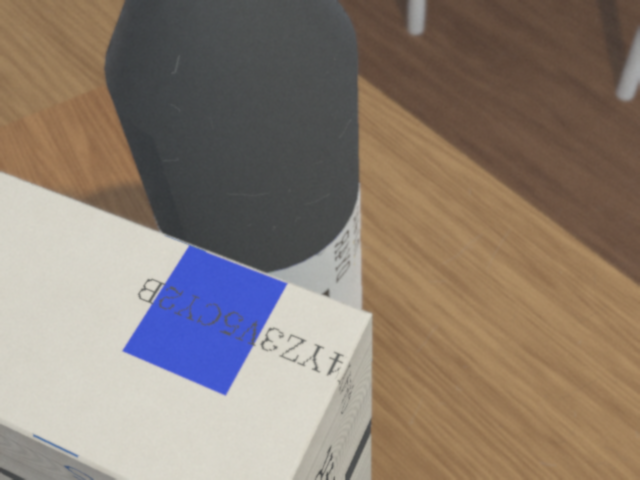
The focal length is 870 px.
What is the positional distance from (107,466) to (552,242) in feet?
1.337

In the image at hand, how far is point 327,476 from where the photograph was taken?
0.652ft

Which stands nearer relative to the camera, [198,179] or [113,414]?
[113,414]

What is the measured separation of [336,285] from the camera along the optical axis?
1.244ft

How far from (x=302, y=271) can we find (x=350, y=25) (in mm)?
101

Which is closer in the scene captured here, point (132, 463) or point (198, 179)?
point (132, 463)

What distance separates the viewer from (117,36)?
0.938ft

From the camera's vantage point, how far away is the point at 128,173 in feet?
1.870

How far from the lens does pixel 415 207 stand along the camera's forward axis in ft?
1.795

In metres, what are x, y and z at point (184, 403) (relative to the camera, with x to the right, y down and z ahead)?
(-0.027, 0.032, 0.172)

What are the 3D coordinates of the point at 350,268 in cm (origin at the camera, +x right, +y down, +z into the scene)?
(1.4, 1.3, 38.5)

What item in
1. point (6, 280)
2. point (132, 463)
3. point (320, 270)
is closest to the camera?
point (132, 463)

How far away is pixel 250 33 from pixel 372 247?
28.4 centimetres

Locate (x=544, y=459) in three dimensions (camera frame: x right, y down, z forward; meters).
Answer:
(0.118, 0.115, 0.456)

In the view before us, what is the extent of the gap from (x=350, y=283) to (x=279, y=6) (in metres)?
0.162

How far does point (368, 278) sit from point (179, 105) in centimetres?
26.7

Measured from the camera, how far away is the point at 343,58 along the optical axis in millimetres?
289

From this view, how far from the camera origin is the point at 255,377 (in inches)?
6.87

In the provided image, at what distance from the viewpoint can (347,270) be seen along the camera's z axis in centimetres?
38.2

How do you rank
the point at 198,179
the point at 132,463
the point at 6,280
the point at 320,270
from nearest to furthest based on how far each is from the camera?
the point at 132,463, the point at 6,280, the point at 198,179, the point at 320,270

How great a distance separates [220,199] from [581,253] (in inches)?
11.59

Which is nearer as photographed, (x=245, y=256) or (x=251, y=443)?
(x=251, y=443)

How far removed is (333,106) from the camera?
0.941 feet
